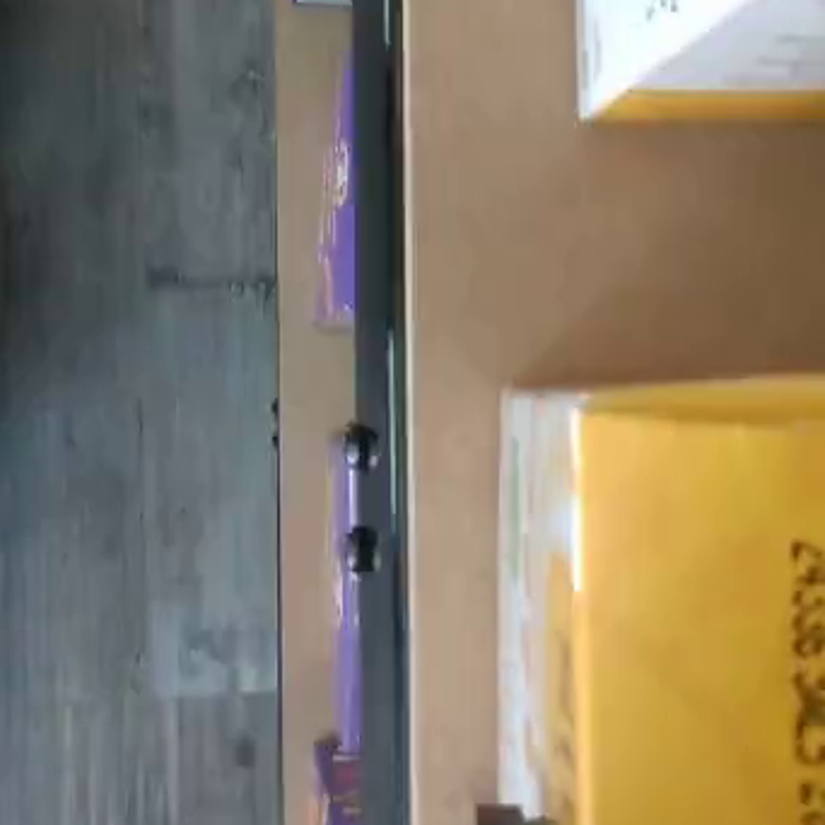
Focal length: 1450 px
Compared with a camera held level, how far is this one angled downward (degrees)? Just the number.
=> 83
